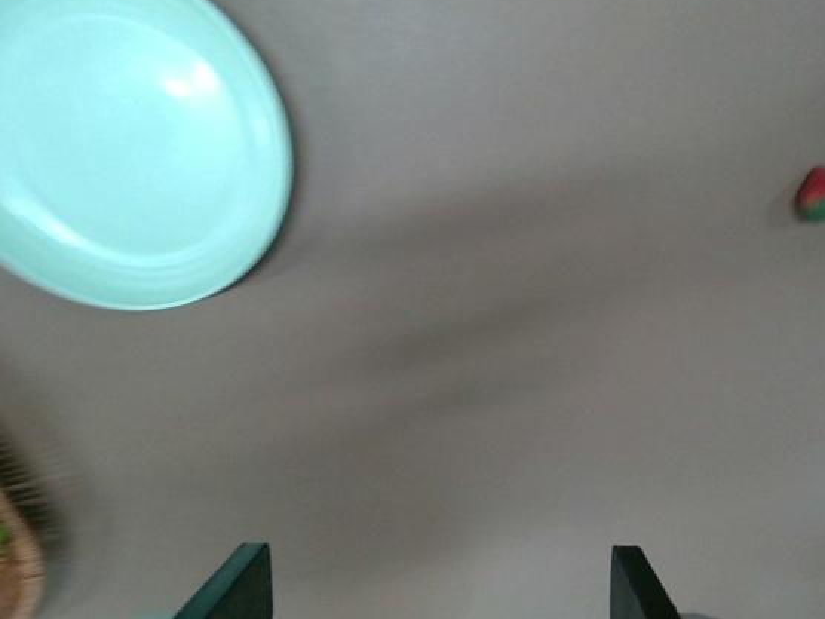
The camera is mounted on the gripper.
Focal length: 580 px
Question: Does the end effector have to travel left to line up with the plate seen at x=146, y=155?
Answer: yes

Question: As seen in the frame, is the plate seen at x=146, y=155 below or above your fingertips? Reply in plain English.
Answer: In the frame, the plate seen at x=146, y=155 is above the fingertips.

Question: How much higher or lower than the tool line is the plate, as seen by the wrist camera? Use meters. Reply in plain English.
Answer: Roughly 0.158 meters up.

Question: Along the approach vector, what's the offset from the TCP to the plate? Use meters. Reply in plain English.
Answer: 0.197 meters forward.

